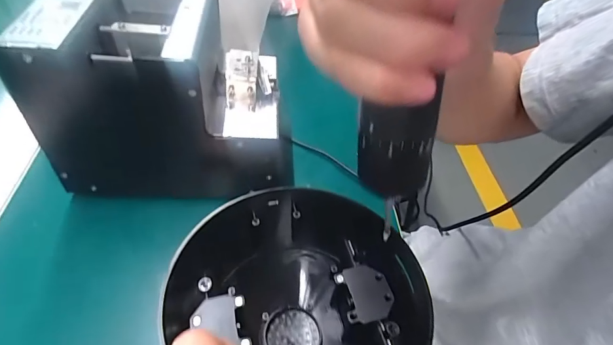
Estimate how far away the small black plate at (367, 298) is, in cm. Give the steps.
Edge pixels: (356, 265), (375, 321)
Actual size ≈ 3.5 cm
Size in pixels = √((375 - 356)² + (321 - 265)²) = 59 px
Focal length ≈ 370 px
Depth = focal length × actual size / size in pixels = 370 × 3.5 / 59 = 21.9 cm
